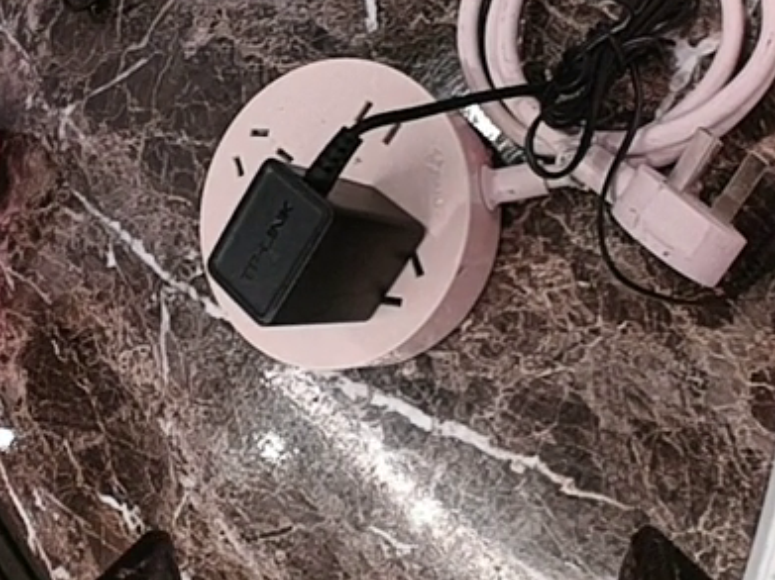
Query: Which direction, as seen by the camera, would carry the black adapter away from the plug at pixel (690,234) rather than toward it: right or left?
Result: Left.
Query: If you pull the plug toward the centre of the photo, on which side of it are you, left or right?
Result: Left.
